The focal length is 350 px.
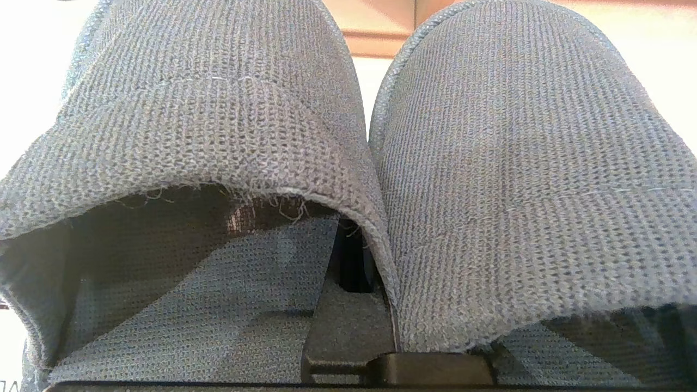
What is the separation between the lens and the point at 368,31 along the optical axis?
0.537 meters

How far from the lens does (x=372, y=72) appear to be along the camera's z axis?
0.567 m

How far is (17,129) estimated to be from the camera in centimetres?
59.9

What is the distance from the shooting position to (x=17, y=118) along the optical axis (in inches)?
23.66

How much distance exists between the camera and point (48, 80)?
0.605 m

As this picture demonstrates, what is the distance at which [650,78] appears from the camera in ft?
1.986

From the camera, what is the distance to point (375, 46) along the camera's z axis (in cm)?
56.2
